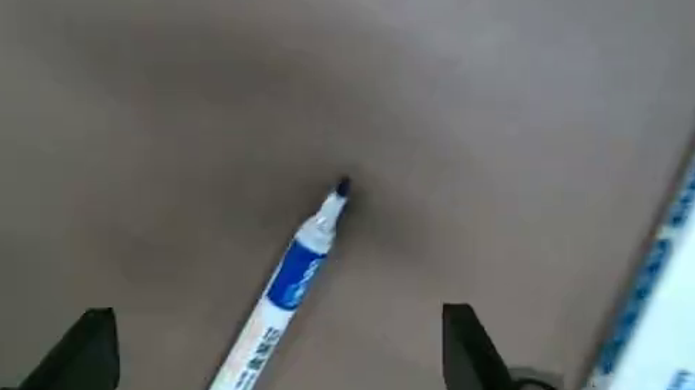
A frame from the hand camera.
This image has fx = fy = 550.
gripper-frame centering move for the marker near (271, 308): 1 centimetre to the left; 3 centimetres down
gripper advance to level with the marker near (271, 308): 6 centimetres
